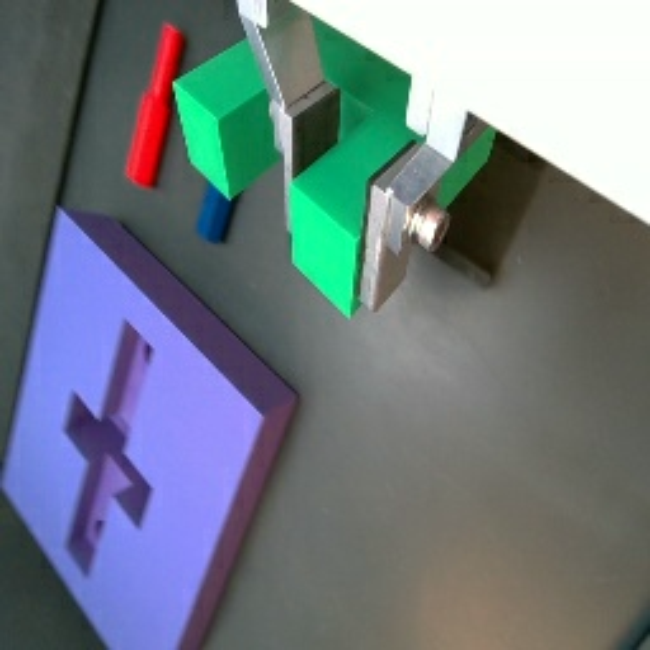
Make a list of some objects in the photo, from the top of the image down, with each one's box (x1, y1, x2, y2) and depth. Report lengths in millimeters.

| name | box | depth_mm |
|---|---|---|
| red peg | [124, 23, 185, 188] | 331 |
| purple board | [3, 211, 297, 650] | 308 |

